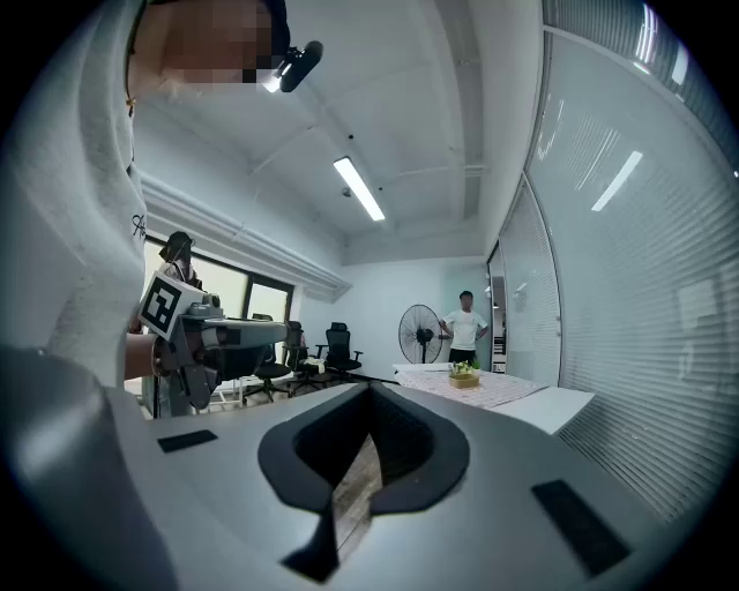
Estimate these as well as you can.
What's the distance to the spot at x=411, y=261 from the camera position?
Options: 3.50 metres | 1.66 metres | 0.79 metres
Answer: 3.50 metres
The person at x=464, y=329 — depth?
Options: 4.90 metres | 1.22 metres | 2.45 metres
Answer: 2.45 metres
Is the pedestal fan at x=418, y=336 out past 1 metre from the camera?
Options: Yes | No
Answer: Yes
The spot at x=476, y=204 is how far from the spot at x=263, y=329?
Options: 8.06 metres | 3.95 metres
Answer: 3.95 metres
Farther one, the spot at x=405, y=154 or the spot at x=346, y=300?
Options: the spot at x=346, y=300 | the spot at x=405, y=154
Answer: the spot at x=346, y=300
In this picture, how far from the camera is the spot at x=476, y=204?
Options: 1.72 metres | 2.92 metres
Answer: 2.92 metres
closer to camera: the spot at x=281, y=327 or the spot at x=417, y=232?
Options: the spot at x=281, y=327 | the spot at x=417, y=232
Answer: the spot at x=281, y=327
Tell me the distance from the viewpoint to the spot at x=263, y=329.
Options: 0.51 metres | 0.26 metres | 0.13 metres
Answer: 0.26 metres
